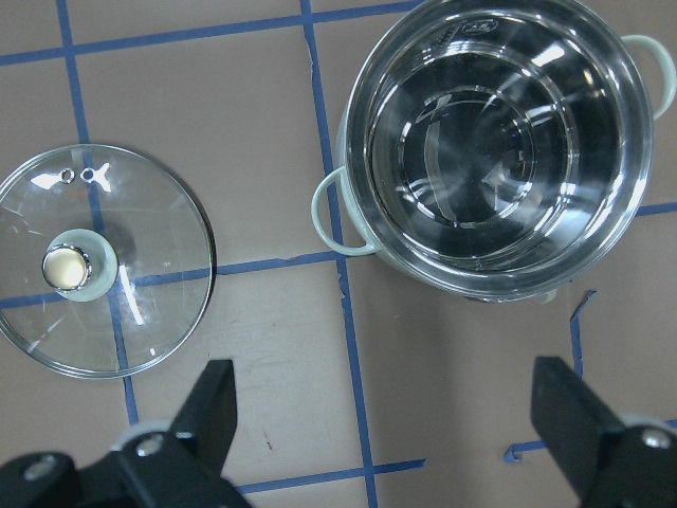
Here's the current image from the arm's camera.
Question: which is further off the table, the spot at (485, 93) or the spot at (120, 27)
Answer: the spot at (485, 93)

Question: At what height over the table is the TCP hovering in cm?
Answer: 35.4 cm

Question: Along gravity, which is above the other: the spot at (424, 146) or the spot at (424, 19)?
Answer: the spot at (424, 19)

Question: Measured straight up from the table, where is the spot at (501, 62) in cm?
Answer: 7.1 cm

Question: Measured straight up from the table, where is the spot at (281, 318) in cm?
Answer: 0.0 cm

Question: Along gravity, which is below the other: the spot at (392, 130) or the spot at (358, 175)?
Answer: the spot at (392, 130)

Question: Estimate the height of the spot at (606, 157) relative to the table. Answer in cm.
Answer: 10.9 cm

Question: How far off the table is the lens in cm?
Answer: 50.9 cm

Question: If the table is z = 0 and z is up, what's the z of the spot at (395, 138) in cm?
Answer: 4.7 cm

